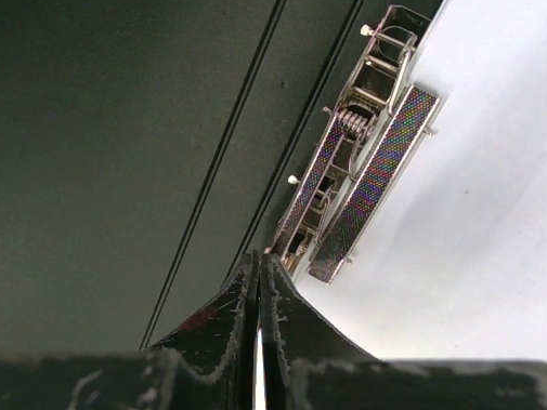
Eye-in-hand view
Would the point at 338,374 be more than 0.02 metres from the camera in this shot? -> Yep.
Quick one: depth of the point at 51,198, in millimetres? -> I'd say 214 millimetres.
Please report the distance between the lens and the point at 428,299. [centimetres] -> I'd estimate 21.0 centimetres.
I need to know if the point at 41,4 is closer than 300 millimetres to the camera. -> Yep.
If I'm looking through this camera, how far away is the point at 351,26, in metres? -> Around 0.172 metres.
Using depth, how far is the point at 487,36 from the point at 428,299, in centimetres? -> About 11.2 centimetres apart.
